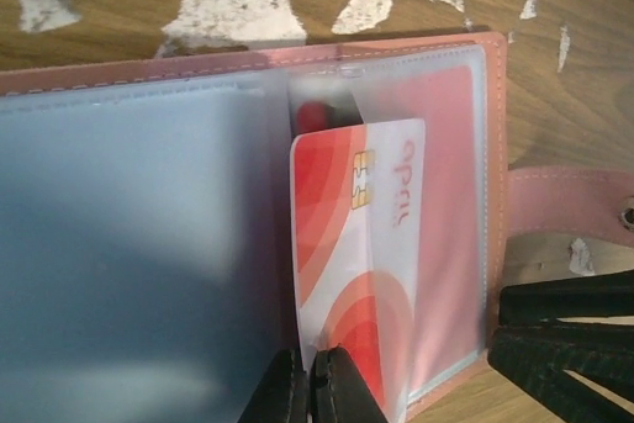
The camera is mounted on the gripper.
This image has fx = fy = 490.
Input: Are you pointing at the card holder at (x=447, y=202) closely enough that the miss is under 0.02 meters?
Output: Nope.
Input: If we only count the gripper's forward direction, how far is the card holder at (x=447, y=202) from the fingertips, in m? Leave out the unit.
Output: 0.046
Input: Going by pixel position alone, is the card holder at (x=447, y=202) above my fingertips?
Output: Yep.
